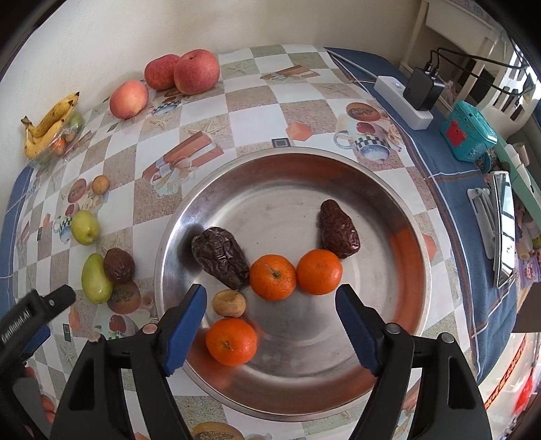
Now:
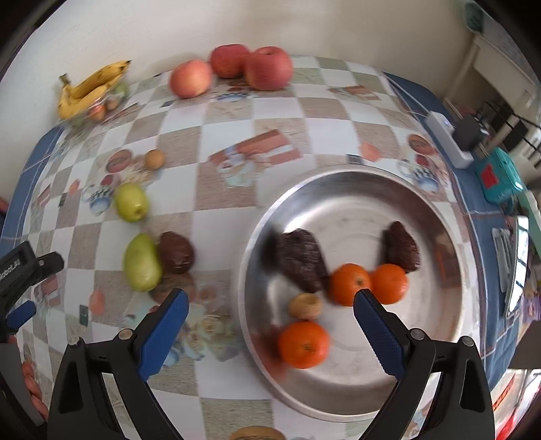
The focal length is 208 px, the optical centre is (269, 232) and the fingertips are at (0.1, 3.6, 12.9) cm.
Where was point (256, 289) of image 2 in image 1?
[178, 291]
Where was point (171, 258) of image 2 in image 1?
[112, 271]
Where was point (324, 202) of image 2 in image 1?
[243, 194]
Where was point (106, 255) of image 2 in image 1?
[75, 277]
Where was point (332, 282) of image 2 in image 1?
[250, 276]
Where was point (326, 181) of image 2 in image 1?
[239, 173]
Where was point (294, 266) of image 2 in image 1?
[208, 265]
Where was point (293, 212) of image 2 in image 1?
[208, 210]
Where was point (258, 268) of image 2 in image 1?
[180, 271]
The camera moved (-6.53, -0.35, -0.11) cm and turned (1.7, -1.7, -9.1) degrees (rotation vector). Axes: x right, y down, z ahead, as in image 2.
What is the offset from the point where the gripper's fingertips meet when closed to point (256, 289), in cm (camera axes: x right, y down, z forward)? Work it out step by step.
In image 1: (178, 291)
Lens distortion: too large to triangulate
Depth by eye: about 15.7 cm
Right of the camera = (x - centre x) * depth / focal length = (256 - 269) * 15.7 / 208 = -1.0 cm
Down from the camera = (y - centre y) * depth / focal length = (289 - 232) * 15.7 / 208 = 4.3 cm
Offset = (right, down, depth) - fingertips = (-1.0, 4.3, 15.7) - (0.1, 3.6, 12.9) = (-1.1, 0.7, 2.8) cm
If I closed now, would that point be between the fingertips? no
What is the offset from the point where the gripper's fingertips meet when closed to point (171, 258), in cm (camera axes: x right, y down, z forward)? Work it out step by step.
In image 1: (112, 271)
Lens distortion: too large to triangulate
Depth by eye: about 15.4 cm
Right of the camera: about -7.9 cm
Down from the camera: about 2.1 cm
Offset = (right, down, depth) - fingertips = (-7.9, 2.1, 15.4) - (0.1, 3.6, 12.9) = (-8.0, -1.5, 2.5) cm
If I closed now, would that point be between the fingertips? no
